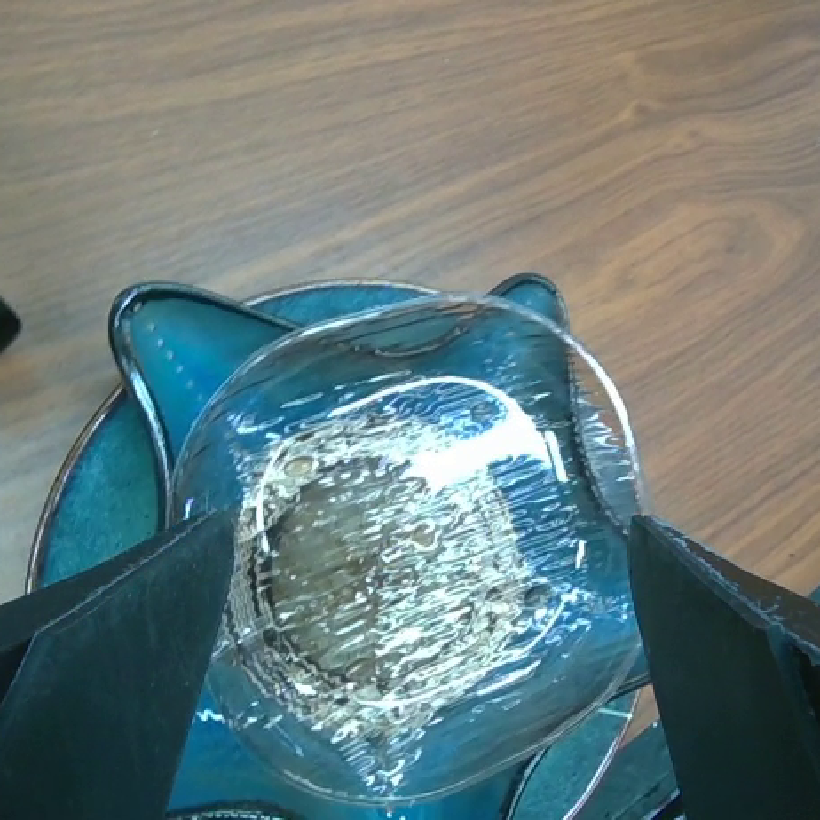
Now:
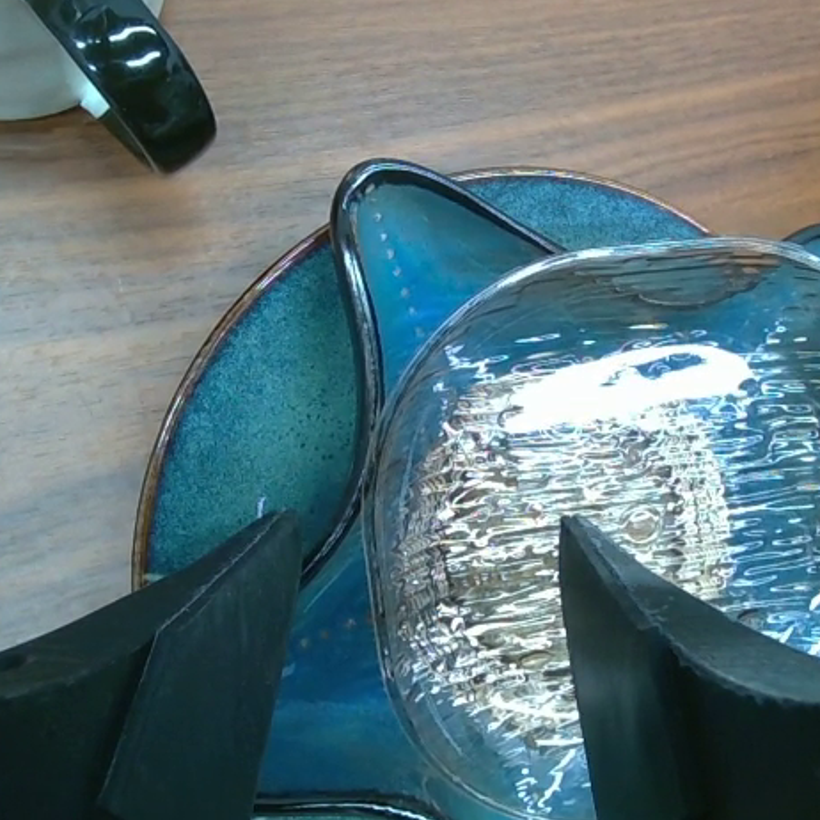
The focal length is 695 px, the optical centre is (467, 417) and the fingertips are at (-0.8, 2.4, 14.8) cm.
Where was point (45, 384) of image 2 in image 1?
out of view
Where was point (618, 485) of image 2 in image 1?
[402, 506]
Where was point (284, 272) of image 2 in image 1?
[112, 409]
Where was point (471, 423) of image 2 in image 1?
[266, 478]
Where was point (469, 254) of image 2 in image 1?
[239, 346]
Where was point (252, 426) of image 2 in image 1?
[113, 538]
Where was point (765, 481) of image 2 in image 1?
[520, 480]
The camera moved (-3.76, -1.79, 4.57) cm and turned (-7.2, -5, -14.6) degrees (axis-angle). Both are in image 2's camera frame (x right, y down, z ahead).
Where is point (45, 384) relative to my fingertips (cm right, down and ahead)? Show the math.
In image 1: out of view, so can't triangulate
Depth ≈ 17.3 cm
Right of the camera ≈ -10.7 cm
Down from the camera ≈ -0.8 cm
From the fingertips = (right, down, depth) - fingertips = (-10.7, -0.8, 17.3) - (-0.8, 2.4, 14.8) = (-9.9, -3.2, 2.5) cm
Would closing now pinch that exact spot? no
